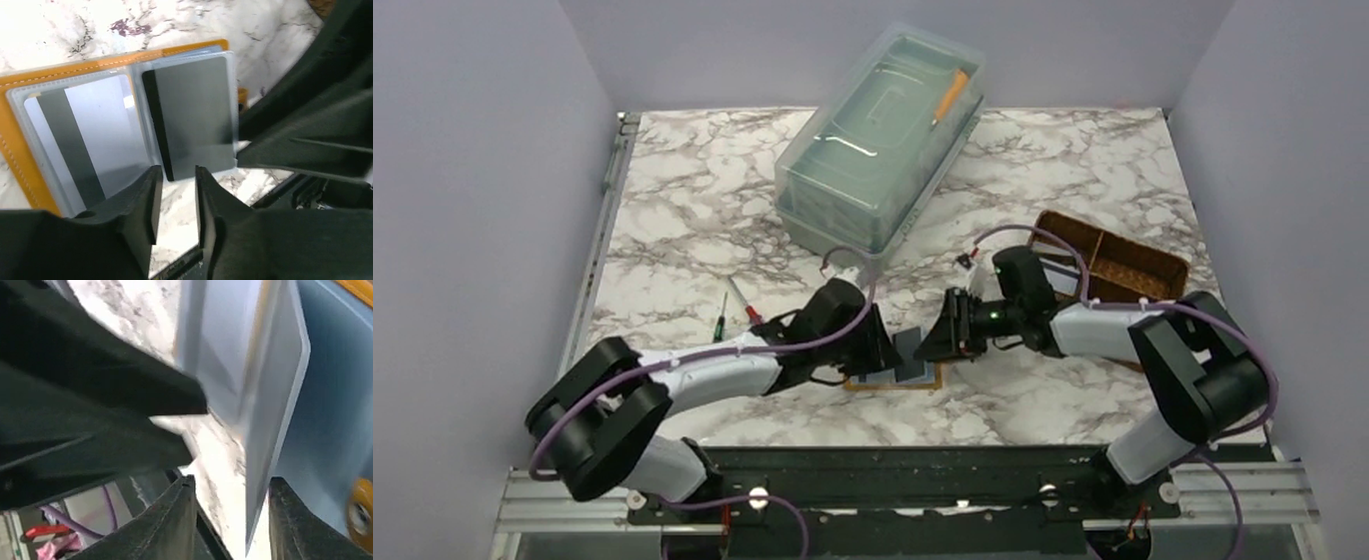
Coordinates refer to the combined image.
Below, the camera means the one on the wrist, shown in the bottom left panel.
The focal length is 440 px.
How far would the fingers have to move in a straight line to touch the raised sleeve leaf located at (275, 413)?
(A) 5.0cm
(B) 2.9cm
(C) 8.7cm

B

